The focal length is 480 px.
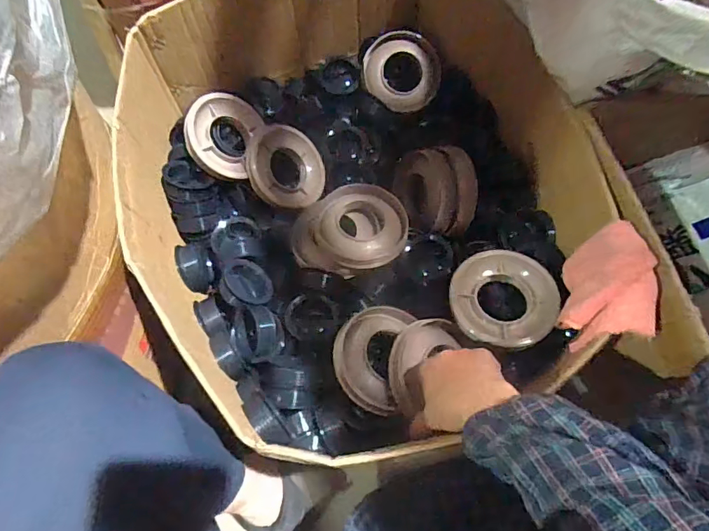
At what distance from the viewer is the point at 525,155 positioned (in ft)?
2.236

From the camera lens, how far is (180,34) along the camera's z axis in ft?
2.194

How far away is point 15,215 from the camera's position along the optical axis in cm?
30.3

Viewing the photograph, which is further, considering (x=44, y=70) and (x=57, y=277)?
(x=57, y=277)

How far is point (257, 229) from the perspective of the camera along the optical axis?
2.184ft

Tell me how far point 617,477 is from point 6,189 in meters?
0.433

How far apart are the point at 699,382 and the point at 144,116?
681 mm

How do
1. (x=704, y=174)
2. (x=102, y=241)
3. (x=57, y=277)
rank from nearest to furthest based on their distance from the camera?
1. (x=57, y=277)
2. (x=102, y=241)
3. (x=704, y=174)

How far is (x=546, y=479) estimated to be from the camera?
33.7 cm

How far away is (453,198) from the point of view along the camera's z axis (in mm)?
640

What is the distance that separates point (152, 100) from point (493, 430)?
0.606m

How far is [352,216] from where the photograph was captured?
2.185 feet

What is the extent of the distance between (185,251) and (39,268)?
0.786 feet

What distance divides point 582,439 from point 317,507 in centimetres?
50.6

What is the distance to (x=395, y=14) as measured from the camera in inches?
31.74

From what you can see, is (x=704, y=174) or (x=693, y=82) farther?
(x=704, y=174)

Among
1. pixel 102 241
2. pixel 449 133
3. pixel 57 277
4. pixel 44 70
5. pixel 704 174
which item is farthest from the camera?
pixel 704 174

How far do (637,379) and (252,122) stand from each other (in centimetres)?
65.0

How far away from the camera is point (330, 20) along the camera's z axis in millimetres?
783

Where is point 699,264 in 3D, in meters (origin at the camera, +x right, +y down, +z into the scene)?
(0.606, -0.002, 0.835)

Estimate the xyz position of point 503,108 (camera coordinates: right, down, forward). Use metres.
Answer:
(0.225, -0.237, 0.715)

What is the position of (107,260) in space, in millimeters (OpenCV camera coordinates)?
(-262, -6, 504)
